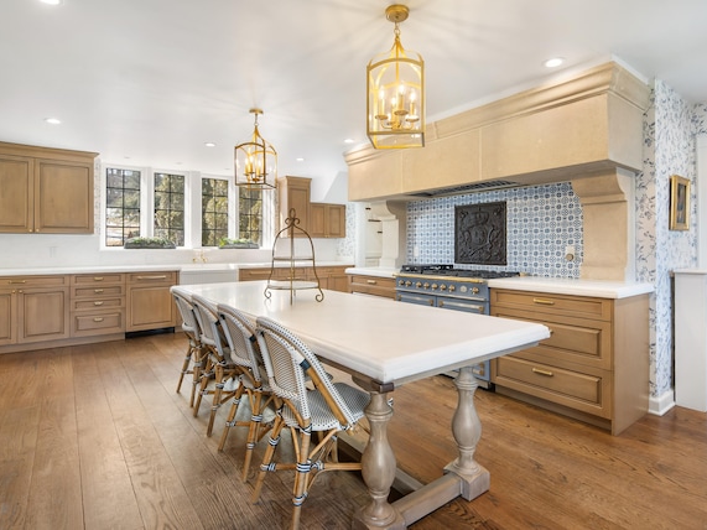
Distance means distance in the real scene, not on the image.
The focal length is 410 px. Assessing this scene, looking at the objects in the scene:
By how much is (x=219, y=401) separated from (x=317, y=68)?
2.22m

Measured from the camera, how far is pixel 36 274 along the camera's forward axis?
4496mm

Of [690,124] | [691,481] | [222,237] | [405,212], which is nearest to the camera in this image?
[691,481]

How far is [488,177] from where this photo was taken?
328cm

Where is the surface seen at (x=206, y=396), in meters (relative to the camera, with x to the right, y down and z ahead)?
(-1.13, 1.02, 3.16)

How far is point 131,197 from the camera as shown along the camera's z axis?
5826 millimetres

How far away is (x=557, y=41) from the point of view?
2.37 m

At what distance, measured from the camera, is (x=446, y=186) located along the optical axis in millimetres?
3666

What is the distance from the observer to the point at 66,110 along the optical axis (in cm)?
353

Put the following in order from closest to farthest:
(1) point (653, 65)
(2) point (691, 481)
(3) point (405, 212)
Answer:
1. (2) point (691, 481)
2. (1) point (653, 65)
3. (3) point (405, 212)

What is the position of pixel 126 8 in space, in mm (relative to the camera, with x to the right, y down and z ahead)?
(-1129, -1280, 2042)

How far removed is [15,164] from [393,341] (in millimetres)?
5195

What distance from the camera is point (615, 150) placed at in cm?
264

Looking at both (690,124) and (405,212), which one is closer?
(690,124)

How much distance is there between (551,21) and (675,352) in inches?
98.5

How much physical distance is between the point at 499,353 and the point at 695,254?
292 cm

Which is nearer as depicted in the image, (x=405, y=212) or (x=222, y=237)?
(x=405, y=212)

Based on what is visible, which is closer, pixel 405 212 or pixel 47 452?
pixel 47 452

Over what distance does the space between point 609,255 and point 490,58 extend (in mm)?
1645

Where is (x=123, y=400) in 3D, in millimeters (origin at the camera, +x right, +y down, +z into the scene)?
(-1727, 1017, 3072)

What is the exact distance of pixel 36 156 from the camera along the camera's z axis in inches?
185

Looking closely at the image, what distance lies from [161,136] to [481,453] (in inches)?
165

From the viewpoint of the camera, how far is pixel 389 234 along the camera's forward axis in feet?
16.2
